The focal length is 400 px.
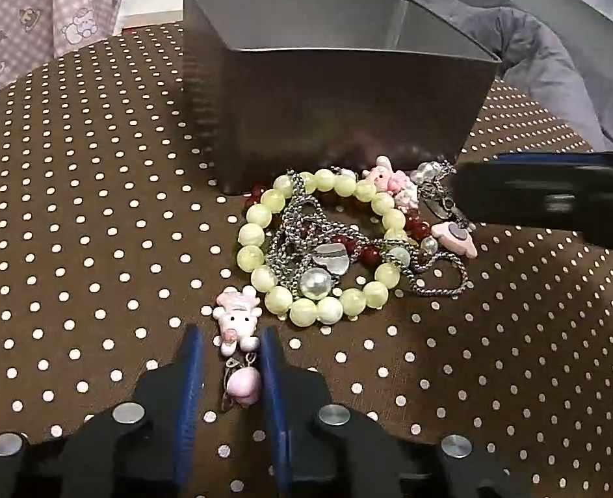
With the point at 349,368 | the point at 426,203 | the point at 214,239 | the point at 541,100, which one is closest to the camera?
the point at 349,368

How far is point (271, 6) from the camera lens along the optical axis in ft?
0.633

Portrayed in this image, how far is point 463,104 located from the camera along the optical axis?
18.0 centimetres

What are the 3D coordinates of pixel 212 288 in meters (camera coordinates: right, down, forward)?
(-0.033, 0.014, 0.139)

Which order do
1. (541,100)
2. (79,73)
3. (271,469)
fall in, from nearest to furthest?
(271,469) < (79,73) < (541,100)

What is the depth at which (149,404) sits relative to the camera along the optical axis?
0.077 m

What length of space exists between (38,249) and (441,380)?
0.524ft

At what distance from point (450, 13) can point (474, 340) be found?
4.125ft

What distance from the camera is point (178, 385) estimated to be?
0.275 feet

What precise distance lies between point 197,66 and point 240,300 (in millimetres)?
109

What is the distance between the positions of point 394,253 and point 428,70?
0.079 meters

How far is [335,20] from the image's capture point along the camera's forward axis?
0.706 ft

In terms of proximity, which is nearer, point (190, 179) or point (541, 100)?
point (190, 179)

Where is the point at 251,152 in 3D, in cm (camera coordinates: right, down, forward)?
(-2.1, -3.8, 15.4)

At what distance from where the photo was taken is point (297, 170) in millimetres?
172

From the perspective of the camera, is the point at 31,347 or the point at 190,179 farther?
the point at 190,179

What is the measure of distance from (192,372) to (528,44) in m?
1.132

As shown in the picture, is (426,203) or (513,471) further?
(426,203)

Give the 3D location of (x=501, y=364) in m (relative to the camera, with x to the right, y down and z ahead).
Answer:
(0.080, 0.045, 0.144)

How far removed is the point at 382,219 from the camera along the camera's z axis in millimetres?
179

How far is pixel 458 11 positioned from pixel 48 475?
1.379 meters

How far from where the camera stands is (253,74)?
0.413 ft

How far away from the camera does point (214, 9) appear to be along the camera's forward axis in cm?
18.0
